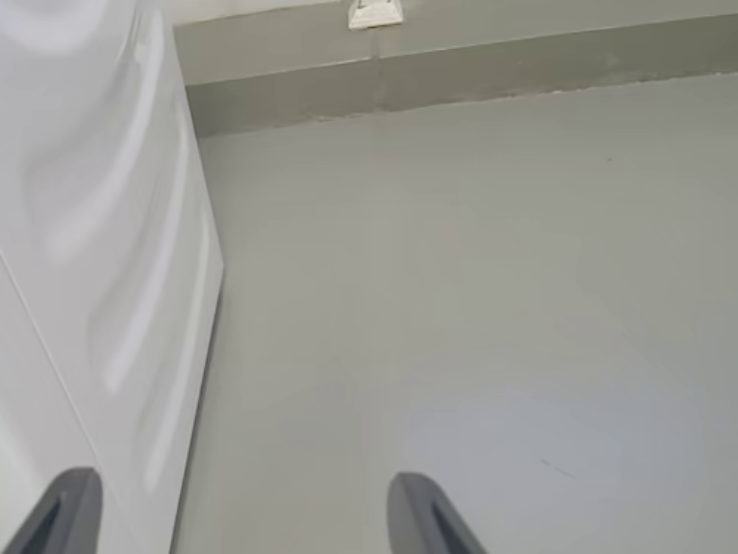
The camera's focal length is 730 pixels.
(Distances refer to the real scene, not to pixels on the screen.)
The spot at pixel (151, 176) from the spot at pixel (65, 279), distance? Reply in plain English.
approx 16.3 cm
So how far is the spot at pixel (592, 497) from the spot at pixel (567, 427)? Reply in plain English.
I get 5.9 cm.
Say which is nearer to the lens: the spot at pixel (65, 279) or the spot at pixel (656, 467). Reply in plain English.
the spot at pixel (65, 279)
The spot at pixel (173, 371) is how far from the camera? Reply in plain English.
About 49.7 cm from the camera.
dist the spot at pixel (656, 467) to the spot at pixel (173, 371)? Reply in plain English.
Around 32.4 cm, point to point.
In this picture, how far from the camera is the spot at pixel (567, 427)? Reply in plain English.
53.3 cm from the camera.
